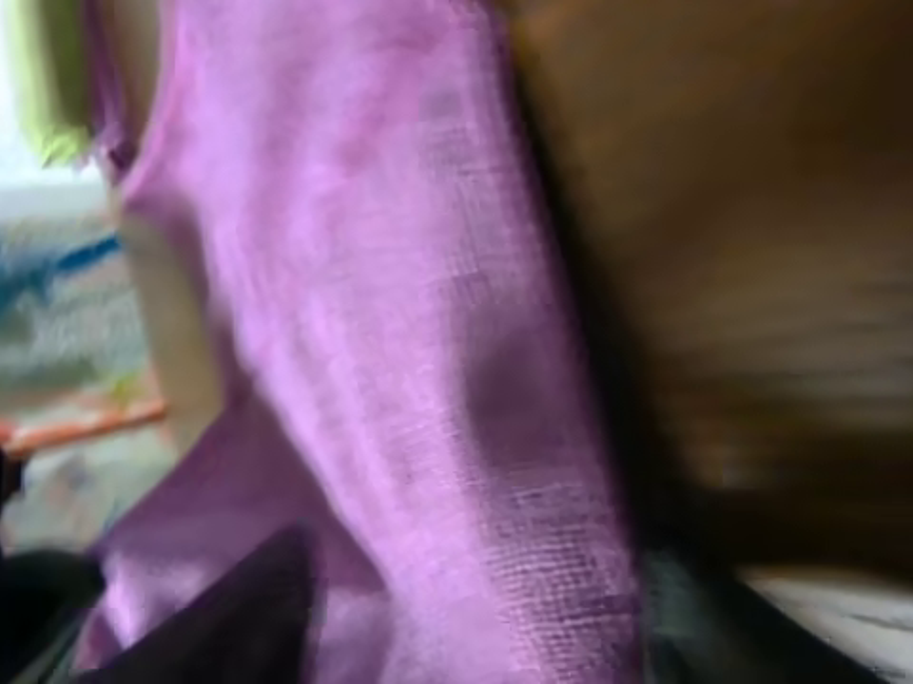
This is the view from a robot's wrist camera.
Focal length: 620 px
Q: Move the jaws to point at the mauve cloth at x=330, y=179: how far each way? Give it in cm.
A: 3.7 centimetres left, 4.3 centimetres up
Q: Still short of the mauve cloth at x=330, y=179 after the jaws advance 6 centimetres straight ahead?
A: yes
